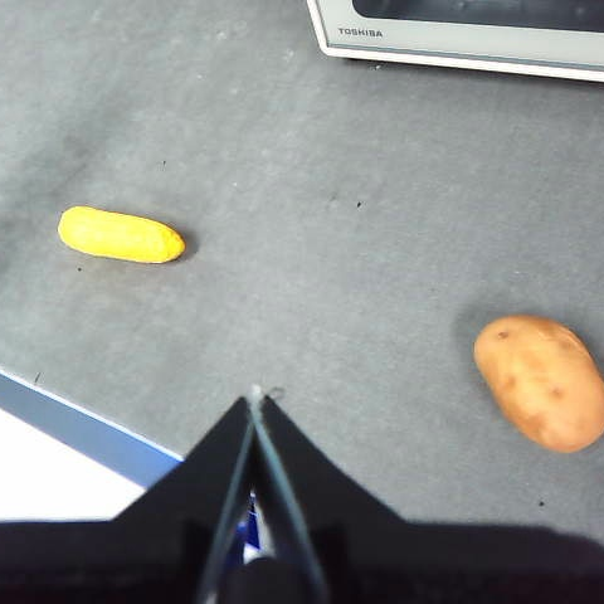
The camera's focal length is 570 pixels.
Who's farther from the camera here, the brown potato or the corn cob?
corn cob

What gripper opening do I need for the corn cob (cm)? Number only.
4.3

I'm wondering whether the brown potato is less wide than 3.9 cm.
no

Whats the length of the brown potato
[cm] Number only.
8.9

